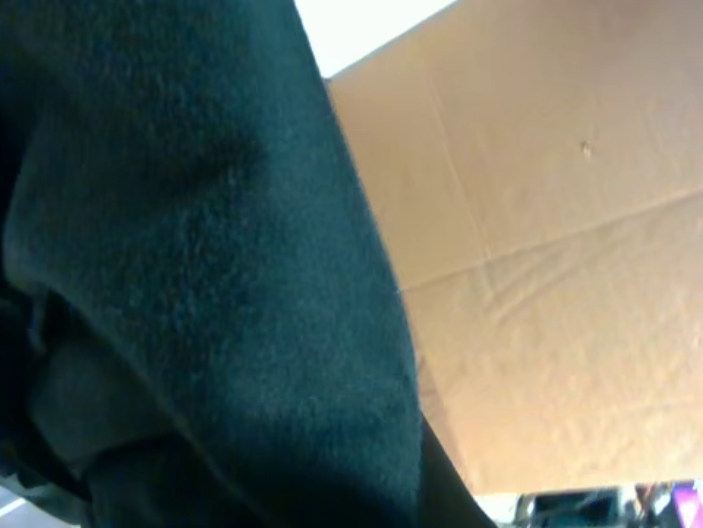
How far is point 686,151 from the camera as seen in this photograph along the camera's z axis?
65.5 centimetres

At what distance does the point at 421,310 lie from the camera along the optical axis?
2.934 ft

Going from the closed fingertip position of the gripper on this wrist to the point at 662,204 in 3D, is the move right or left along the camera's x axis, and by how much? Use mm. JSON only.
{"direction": "right", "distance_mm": 453}

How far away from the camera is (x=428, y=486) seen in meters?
0.063

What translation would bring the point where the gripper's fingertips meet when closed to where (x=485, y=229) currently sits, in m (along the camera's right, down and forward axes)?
(0.229, -0.092, 0.714)

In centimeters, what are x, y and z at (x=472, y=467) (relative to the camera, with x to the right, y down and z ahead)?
(23.4, 39.3, 91.6)

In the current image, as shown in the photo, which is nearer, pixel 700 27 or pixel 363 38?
pixel 700 27

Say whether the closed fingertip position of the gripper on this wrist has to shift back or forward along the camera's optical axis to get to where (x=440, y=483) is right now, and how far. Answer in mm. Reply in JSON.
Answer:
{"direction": "back", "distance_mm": 32}

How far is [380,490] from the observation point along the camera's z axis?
6.3cm

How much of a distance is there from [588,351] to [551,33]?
50.1 centimetres

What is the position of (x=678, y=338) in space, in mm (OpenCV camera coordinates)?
(498, 112, 714)

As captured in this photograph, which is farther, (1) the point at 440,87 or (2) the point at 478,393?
(2) the point at 478,393

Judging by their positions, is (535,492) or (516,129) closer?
(516,129)

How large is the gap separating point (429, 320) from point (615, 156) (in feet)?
1.343

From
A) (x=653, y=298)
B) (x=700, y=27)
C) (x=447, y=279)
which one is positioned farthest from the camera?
(x=447, y=279)

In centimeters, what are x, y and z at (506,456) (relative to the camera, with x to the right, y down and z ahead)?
(28.8, 36.0, 88.2)

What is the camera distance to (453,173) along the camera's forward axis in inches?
31.96

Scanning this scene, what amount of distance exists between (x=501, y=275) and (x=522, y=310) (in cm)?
7.0

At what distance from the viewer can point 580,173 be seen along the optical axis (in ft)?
2.372

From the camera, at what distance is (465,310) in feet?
2.813

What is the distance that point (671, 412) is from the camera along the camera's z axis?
29.18 inches

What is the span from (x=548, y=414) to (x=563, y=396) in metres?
0.043

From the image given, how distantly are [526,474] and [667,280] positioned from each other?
0.427 meters

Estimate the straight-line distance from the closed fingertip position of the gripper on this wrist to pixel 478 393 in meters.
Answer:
0.847

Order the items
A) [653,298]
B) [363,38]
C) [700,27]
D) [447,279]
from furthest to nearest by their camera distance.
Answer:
1. [447,279]
2. [363,38]
3. [653,298]
4. [700,27]

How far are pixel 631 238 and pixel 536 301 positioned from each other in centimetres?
17.4

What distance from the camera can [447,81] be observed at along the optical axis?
30.81 inches
